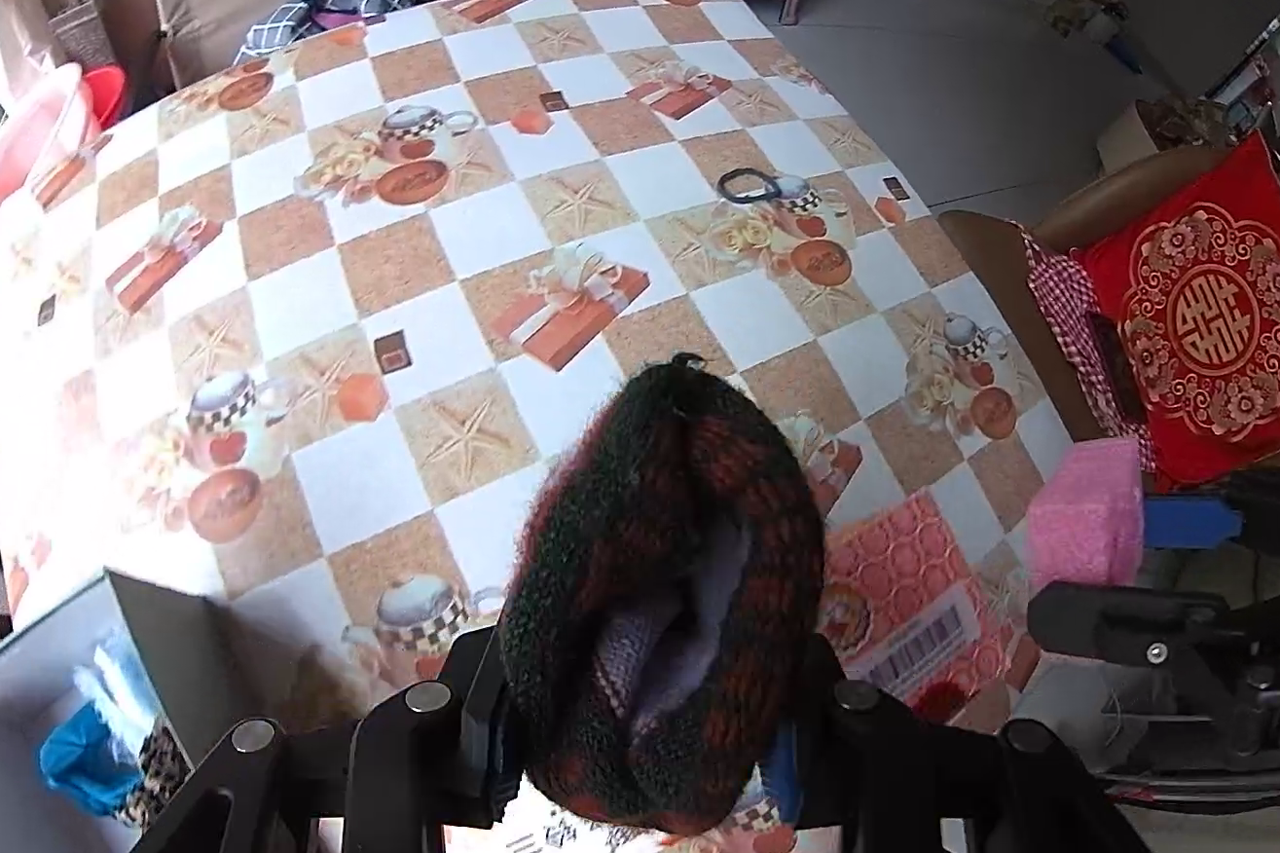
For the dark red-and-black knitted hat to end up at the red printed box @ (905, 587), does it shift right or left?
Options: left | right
right
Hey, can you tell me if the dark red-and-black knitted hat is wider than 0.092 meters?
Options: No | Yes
No
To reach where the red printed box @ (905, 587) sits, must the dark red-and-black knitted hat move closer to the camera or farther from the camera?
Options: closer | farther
farther
